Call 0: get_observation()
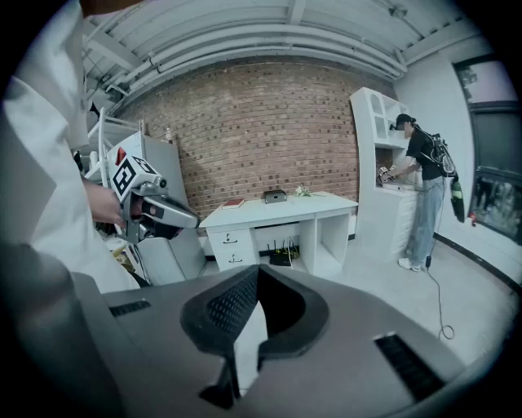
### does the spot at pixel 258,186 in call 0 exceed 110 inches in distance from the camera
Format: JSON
{"estimate": false}

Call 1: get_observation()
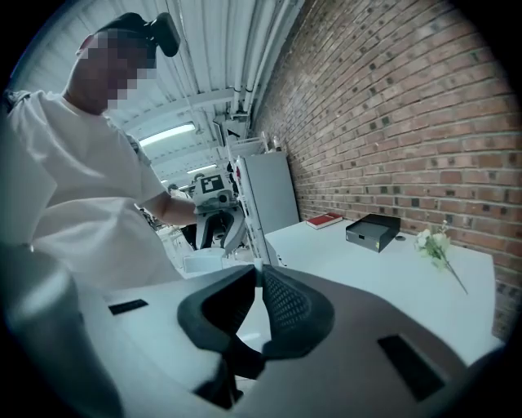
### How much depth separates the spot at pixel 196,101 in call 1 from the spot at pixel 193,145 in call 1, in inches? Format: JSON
{"estimate_in": 68.9}

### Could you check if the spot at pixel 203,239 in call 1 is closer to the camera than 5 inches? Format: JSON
{"estimate": false}

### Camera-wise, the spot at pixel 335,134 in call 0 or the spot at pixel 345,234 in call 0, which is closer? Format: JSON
{"estimate": "spot at pixel 345,234 in call 0"}

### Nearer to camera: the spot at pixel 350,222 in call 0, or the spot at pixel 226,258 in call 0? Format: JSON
{"estimate": "spot at pixel 226,258 in call 0"}

